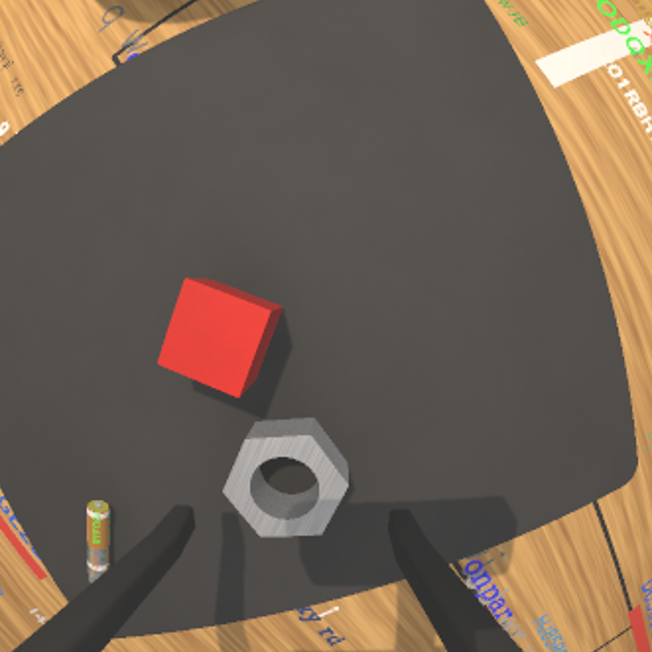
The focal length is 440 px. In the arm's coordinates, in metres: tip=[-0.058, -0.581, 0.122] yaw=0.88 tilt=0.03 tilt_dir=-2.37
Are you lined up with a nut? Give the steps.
Nut: at (280, 505)
Where the gripper would land: (300, 470)
Gap right in the picture ≈ -0.007 m
Gap up in the picture ≈ -0.010 m
Picture right, in the arm's axes = (cos(yaw), sin(yaw)) = (cos(0.88), sin(0.88)) = (0.637, 0.771)
Picture up, in the arm's axes = (-sin(yaw), cos(yaw)) = (-0.771, 0.637)
Move = gap right * picture right + gap up * picture up = -0.007 * (0.637, 0.771) + (-0.010) * (-0.771, 0.637) = (0.003, -0.012) m
Target = tip + move = (-0.058, -0.581) + (0.003, -0.012) = (-0.055, -0.593) m
Length of the move = sqrt(0.003^2 + (-0.012)^2) = 0.012 m
Lined up (within 0.02 m)? 0.012 < 0.02, so yes
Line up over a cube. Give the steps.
Cube: at (219, 335)
Where the gripper would land: (300, 470)
Gap right in the picture ≈ -0.021 m
Gap up in the picture ≈ 0.055 m
Picture right, in the arm's axes = (cos(yaw), sin(yaw)) = (cos(0.88), sin(0.88)) = (0.637, 0.771)
Picture up, in the arm's axes = (-sin(yaw), cos(yaw)) = (-0.771, 0.637)
Move = gap right * picture right + gap up * picture up = -0.021 * (0.637, 0.771) + 0.055 * (-0.771, 0.637) = (-0.056, 0.019) m
Target = tip + move = (-0.058, -0.581) + (-0.056, 0.019) = (-0.114, -0.562) m
Length of the move = sqrt((-0.056)^2 + 0.019^2) = 0.059 m
Lined up before moving (within 0.02 m)? 0.059 >= 0.02, so no
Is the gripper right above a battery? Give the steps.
Battery: at (97, 538)
Where the gripper would land: (300, 470)
Gap right in the picture ≈ -0.091 m
Gap up in the picture ≈ -0.035 m
Picture right, in the arm's axes = (cos(yaw), sin(yaw)) = (cos(0.88), sin(0.88)) = (0.637, 0.771)
Picture up, in the arm's axes = (-sin(yaw), cos(yaw)) = (-0.771, 0.637)
Move = gap right * picture right + gap up * picture up = -0.091 * (0.637, 0.771) + (-0.035) * (-0.771, 0.637) = (-0.031, -0.092) m
Target = tip + move = (-0.058, -0.581) + (-0.031, -0.092) = (-0.089, -0.673) m
Length of the move = sqrt((-0.031)^2 + (-0.092)^2) = 0.097 m
Lined up (within 0.02 m)? 0.097 >= 0.02, so no
